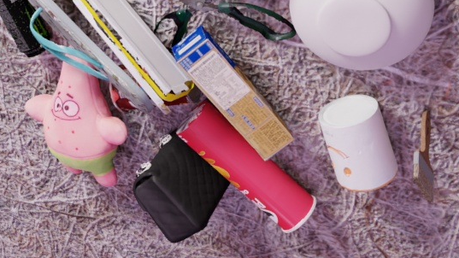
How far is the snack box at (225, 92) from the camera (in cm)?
108.3
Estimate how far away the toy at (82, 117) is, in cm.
121.3
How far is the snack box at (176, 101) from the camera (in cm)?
114.2
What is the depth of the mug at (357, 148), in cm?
105.7
